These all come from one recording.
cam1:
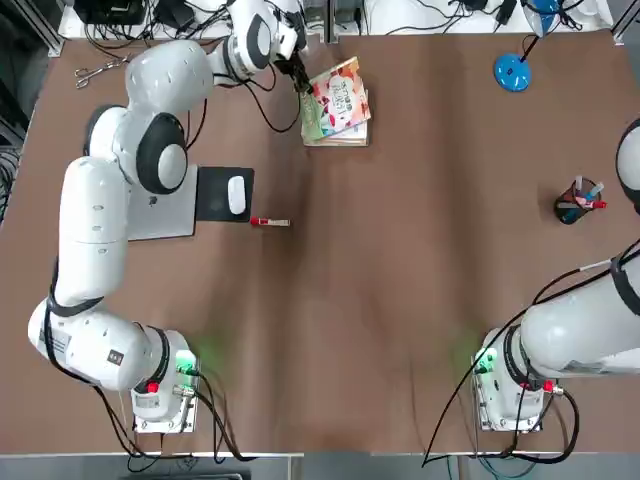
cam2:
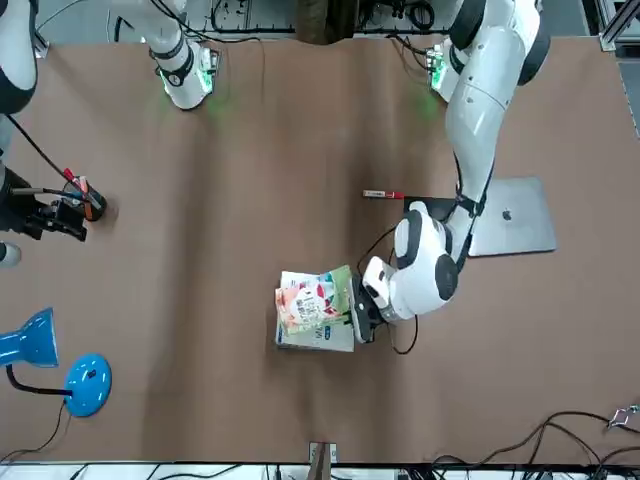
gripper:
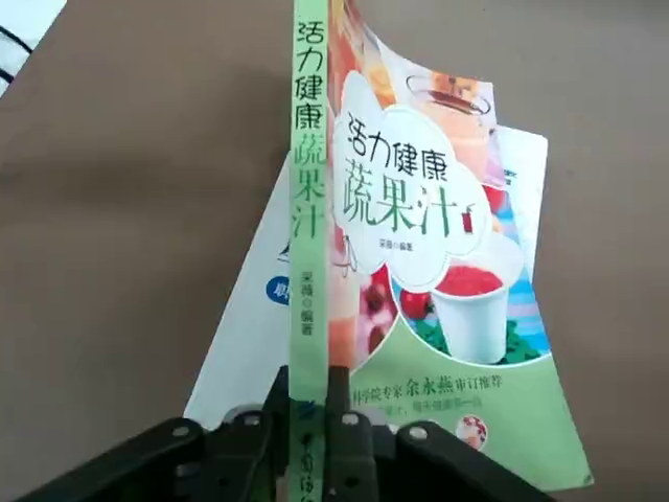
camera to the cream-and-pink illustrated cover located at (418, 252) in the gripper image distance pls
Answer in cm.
21.1 cm
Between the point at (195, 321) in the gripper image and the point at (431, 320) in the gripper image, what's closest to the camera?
The point at (431, 320) in the gripper image
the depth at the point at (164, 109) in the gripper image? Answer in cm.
33.3 cm
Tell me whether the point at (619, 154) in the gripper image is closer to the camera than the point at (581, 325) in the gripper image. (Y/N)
N
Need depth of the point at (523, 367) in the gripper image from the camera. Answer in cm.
20.8 cm
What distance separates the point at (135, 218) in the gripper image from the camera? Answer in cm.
29.5 cm
